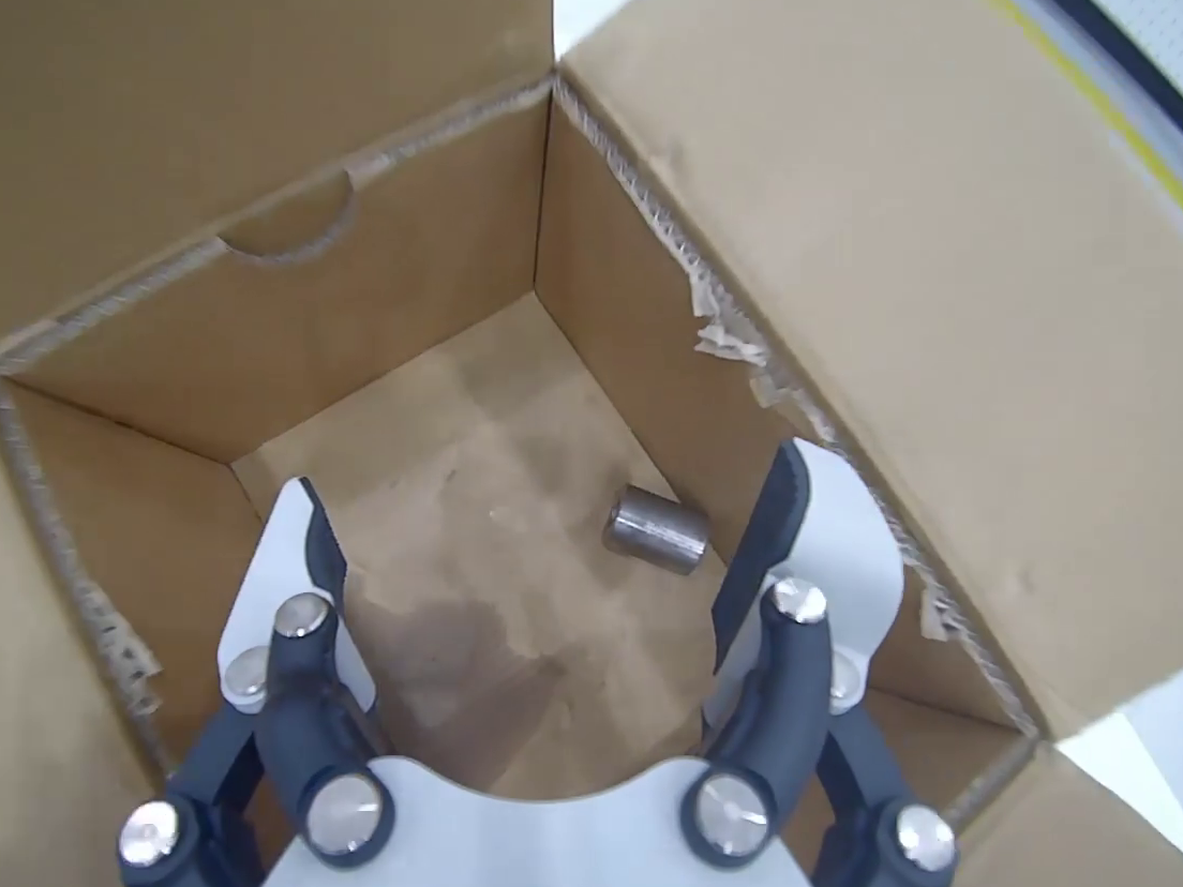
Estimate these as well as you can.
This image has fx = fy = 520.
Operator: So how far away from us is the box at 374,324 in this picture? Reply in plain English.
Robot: Relative to the camera, the box at 374,324 sits at a depth of 27.5 cm.
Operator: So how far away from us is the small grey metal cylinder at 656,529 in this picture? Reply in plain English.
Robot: Relative to the camera, the small grey metal cylinder at 656,529 sits at a depth of 28.5 cm.
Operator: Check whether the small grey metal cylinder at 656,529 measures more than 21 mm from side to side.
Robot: yes
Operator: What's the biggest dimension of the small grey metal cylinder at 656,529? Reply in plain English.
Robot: At its longest, the small grey metal cylinder at 656,529 measures roughly 5.8 cm.
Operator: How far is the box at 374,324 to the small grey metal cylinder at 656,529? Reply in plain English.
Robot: The estimated distance from the small grey metal cylinder at 656,529 to the box at 374,324 is 18.8 cm.
